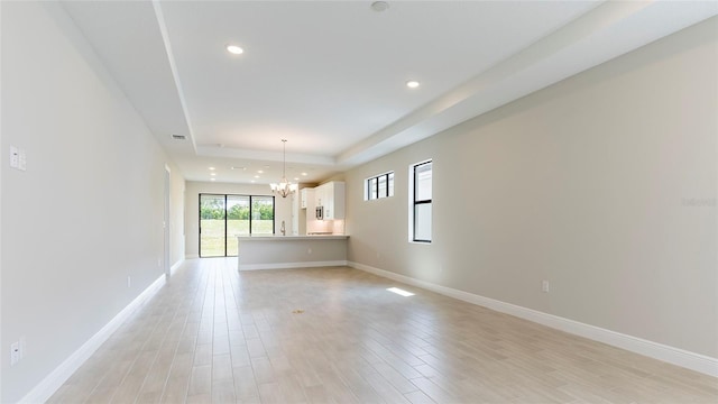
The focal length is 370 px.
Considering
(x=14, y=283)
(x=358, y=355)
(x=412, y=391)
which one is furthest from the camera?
(x=358, y=355)

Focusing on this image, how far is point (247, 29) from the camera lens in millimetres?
3145

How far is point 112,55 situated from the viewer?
3113mm

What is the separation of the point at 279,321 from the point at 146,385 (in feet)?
5.58

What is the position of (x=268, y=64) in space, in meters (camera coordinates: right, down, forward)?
(-0.93, -1.41, 3.82)

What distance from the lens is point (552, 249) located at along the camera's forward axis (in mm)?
3891

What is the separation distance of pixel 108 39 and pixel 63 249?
160cm

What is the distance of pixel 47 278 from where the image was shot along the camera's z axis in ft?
7.57

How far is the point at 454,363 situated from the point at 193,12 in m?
3.35

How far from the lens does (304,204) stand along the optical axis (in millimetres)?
12008

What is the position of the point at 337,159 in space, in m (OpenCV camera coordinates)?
(-0.51, -0.99, 8.74)

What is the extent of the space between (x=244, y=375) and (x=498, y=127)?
391cm

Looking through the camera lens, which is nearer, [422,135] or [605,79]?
[605,79]

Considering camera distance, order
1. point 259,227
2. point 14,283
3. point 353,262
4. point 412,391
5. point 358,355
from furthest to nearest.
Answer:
point 259,227 > point 353,262 > point 358,355 > point 412,391 > point 14,283

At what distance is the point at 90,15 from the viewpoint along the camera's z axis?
99.6 inches

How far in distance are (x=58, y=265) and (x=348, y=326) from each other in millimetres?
2517

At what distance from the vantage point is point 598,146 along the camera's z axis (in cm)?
345

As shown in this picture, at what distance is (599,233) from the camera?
11.2ft

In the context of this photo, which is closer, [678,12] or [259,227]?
[678,12]

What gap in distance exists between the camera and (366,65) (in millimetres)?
3865

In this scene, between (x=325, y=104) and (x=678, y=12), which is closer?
(x=678, y=12)

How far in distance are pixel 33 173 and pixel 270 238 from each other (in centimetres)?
658

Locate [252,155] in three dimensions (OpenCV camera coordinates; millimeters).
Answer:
(-2287, -1004, 8039)
